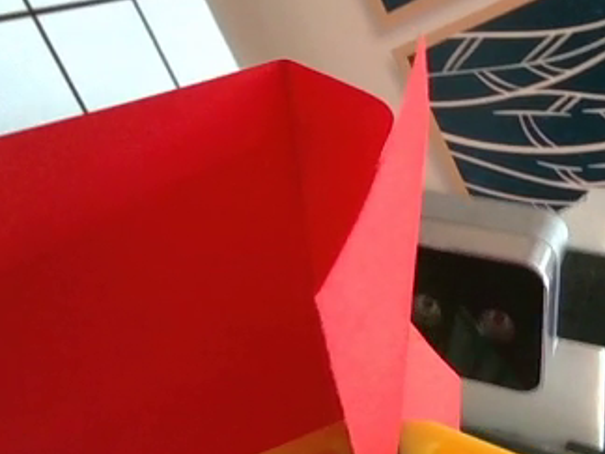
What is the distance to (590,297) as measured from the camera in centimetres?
16.5

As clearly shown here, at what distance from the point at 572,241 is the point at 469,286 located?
2.6 cm

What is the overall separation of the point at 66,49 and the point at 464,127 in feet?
1.159

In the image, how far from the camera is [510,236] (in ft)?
0.538

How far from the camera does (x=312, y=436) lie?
0.085 meters

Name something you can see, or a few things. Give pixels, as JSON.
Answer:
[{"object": "sheet", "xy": [64, 346]}]

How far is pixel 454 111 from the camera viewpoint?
2.144 feet

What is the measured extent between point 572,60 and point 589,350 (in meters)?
0.480

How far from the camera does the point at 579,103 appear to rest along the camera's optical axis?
611 mm

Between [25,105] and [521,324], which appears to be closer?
[521,324]

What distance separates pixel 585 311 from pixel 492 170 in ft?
1.674

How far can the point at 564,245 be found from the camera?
6.49 inches

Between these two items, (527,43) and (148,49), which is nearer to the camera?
(148,49)

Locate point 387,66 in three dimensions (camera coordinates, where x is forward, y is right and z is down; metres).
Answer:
(0.658, 0.077, -0.145)

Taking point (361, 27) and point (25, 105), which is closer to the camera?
point (25, 105)

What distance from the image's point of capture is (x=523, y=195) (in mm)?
659

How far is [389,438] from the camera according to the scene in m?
0.068

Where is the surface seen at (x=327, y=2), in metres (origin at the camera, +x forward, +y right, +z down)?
(0.655, 0.023, -0.202)
